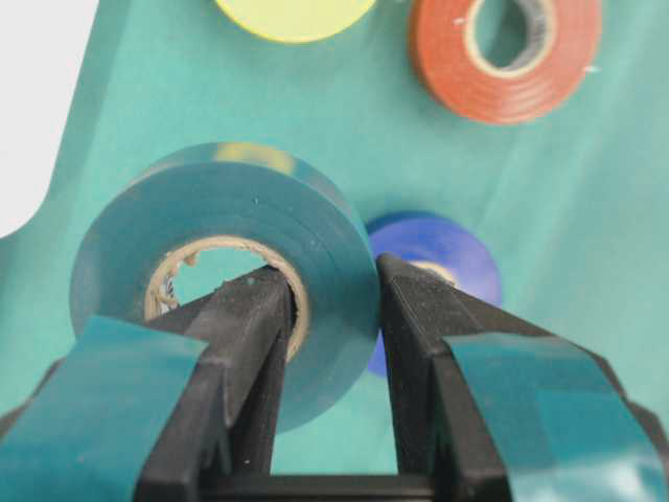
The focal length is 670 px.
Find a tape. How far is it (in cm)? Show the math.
Location: (516, 93)
Edge pixels: (413, 62), (591, 62)
Span in pixels = 591 − 413 = 178 px
True span ≈ 7.4 cm
Distance from the camera = focal length × true span / span in pixels = 670 × 7.4 / 178 = 27.9 cm
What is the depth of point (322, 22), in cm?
25.8
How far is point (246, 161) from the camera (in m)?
0.137
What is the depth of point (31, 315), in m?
0.290
